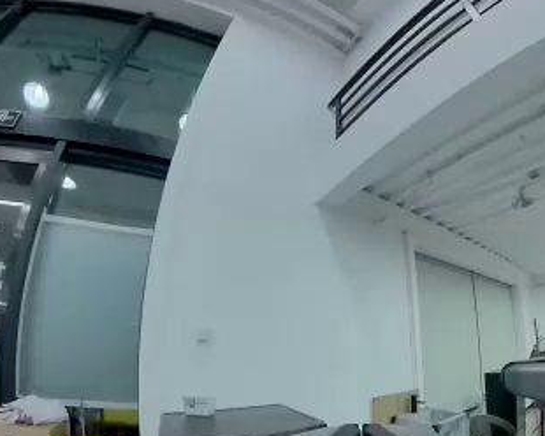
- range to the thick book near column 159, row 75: Not found
- the dark cabinet near column 234, row 435 z-depth: 0.73m
- point column 419, row 53 distance to camera: 1.94m
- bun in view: 0
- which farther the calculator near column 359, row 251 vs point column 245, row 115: Can't see any calculator
